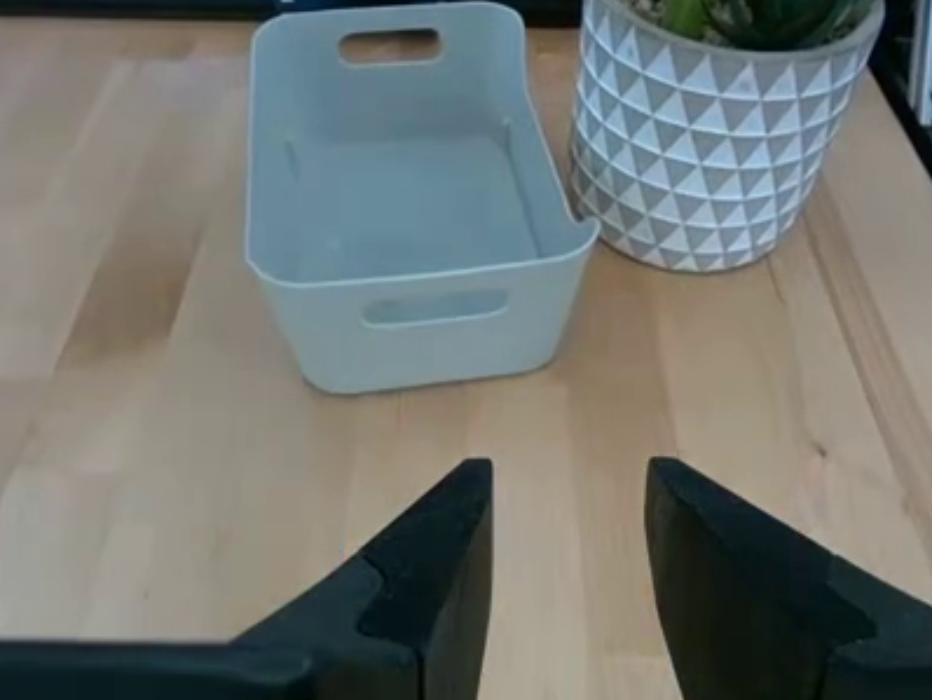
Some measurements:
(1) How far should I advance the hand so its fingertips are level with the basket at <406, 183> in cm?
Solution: 34.0
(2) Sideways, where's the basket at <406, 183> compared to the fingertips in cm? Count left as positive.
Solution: +6.2
